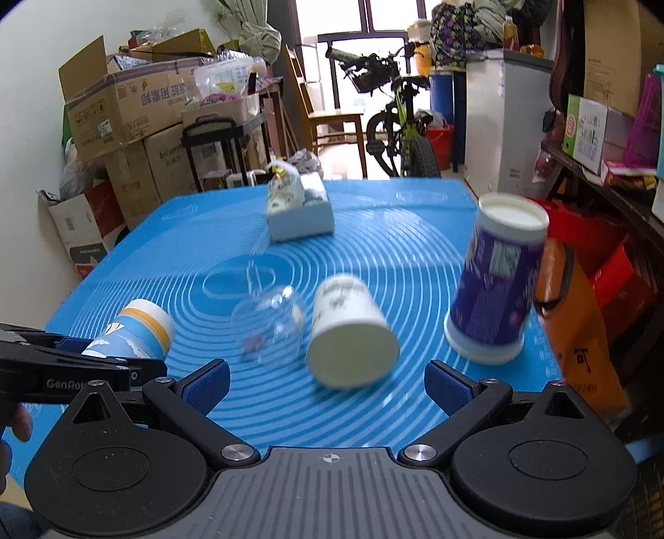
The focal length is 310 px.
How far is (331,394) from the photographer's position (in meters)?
0.237

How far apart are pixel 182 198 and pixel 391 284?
1.900 ft

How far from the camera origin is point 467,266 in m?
0.225

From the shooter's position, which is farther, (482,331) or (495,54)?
(495,54)

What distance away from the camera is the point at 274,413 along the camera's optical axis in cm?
22.8

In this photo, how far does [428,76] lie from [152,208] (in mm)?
2043

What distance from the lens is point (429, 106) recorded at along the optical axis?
6.268 feet

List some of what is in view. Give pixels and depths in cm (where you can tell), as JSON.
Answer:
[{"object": "white paper cup", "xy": [351, 332], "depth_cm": 20.9}, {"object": "tilted purple cup", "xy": [496, 277], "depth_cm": 19.9}, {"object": "clear glass", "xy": [270, 324]}]

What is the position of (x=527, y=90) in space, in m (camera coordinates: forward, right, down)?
(0.870, 0.804, -0.819)

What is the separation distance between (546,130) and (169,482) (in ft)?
4.623

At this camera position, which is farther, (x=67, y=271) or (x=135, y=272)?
(x=67, y=271)

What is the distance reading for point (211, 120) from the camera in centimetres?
75.1

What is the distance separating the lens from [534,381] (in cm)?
21.5

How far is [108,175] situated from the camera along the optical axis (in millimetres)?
877

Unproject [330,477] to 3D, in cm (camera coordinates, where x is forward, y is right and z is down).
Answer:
(5.1, 0.0, 3.5)

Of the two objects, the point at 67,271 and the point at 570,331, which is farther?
the point at 67,271

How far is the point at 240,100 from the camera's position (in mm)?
754

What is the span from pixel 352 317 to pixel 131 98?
898 mm
